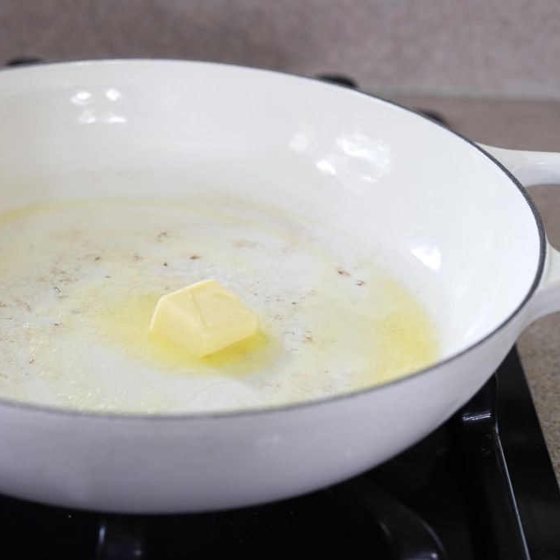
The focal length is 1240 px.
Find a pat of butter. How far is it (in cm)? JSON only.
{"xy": [202, 319], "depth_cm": 41.6}
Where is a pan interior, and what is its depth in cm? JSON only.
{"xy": [147, 232], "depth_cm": 50.8}
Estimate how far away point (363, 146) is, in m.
0.520
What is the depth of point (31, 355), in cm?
42.7
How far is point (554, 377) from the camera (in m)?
0.483
